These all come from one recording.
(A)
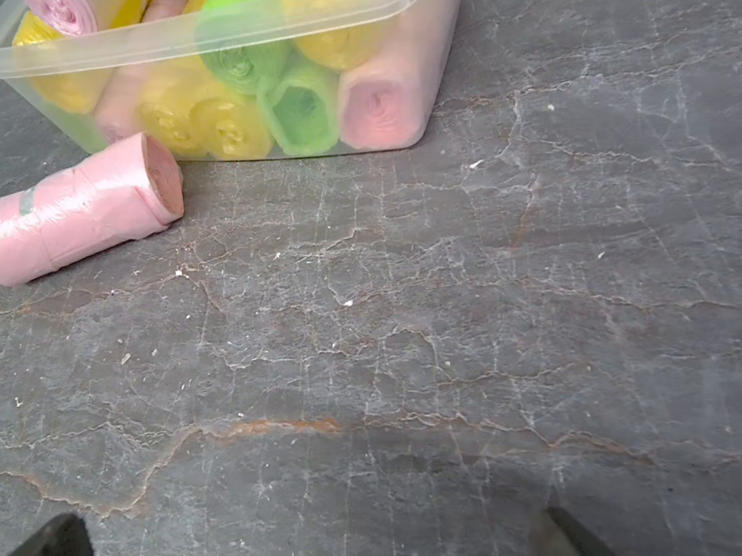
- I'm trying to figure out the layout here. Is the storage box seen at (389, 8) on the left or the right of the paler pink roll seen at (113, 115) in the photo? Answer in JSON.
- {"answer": "right"}
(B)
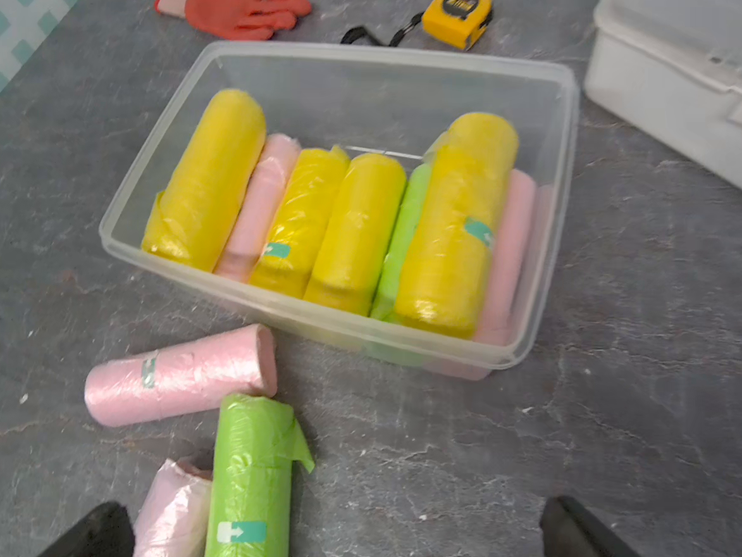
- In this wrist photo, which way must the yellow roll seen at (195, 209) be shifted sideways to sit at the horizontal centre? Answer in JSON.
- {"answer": "right"}
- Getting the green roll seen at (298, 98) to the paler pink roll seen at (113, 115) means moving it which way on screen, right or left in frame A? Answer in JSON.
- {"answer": "left"}
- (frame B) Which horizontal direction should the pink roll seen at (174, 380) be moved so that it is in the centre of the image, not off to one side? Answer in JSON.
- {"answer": "right"}
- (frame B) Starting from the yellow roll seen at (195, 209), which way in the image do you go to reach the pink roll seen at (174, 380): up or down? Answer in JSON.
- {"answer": "down"}
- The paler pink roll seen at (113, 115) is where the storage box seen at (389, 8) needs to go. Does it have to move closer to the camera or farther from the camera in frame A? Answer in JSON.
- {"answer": "farther"}
